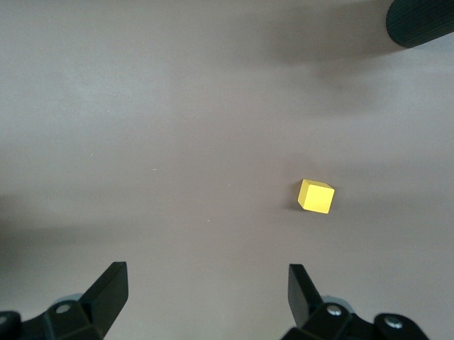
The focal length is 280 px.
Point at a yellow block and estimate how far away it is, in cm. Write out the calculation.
Position in the image: (316, 194)
Edge pixels: (300, 192), (331, 200)
Apparent size = sqrt((331 - 300)**2 + (200 - 192)**2) = 32 px
Actual size ~ 5.9 cm
Distance from the camera = focal length * actual size / apparent size = 280 * 5.9 / 32 = 51.6 cm
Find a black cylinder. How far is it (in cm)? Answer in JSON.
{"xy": [415, 21], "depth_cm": 41.7}
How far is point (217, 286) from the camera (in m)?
0.612
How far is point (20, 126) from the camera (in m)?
0.547
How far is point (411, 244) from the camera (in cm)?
58.3
